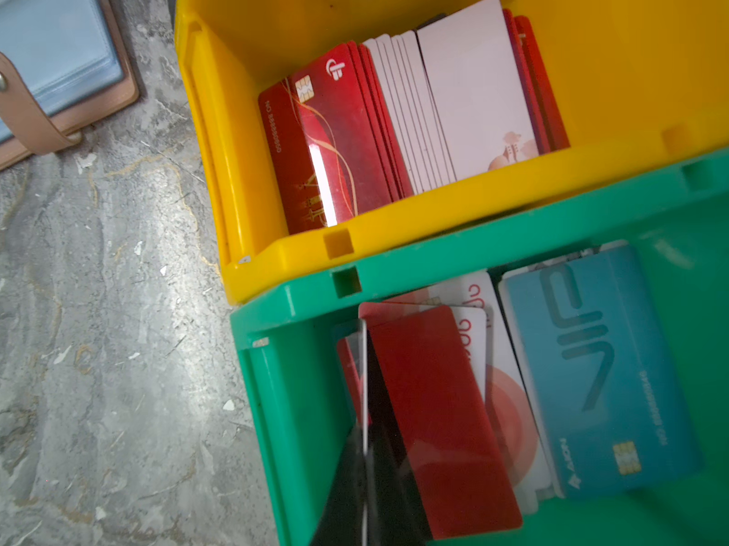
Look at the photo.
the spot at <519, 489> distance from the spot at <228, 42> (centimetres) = 22
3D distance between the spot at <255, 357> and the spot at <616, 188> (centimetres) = 12
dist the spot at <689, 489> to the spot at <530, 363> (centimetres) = 7
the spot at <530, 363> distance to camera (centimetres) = 13
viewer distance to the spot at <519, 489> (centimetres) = 13
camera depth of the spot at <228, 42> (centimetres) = 13
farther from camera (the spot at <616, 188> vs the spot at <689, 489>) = spot at <689, 489>
